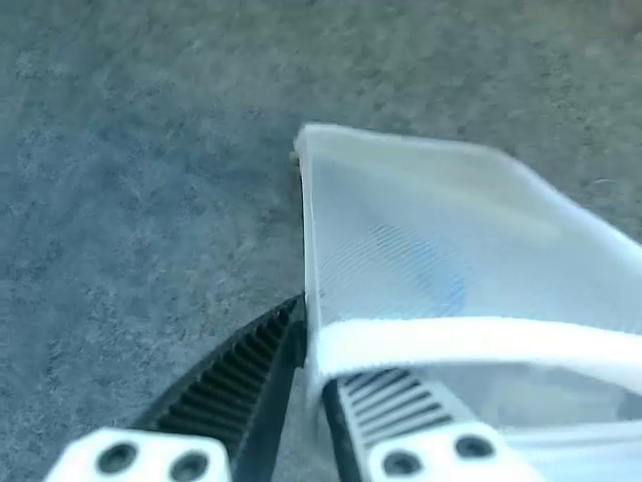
Prompt: Distance of the pouch near (451, 241) from the lens (cm)?
Response: 25.8 centimeters

Prompt: So how far away from us is pixel (499, 234) in this picture (cm)?
Response: 26.6 centimeters

Prompt: Tell me how far into the scene pixel (553, 204) sits, measured from the camera. I need it in cm.
Response: 28.8 centimeters

Prompt: From the camera, how far is pixel (97, 201) (cm)?
Response: 28.1 centimeters

Prompt: the depth at pixel (78, 310) (cm)?
Response: 26.5 centimeters

Prompt: the camera and pixel (456, 30) more than 10 centimeters apart? Reply YES or NO.
Response: YES

Prompt: Based on this photo, what's the distance between pixel (499, 234) and the pouch near (451, 241) (cm)?
Response: 3.1 centimeters

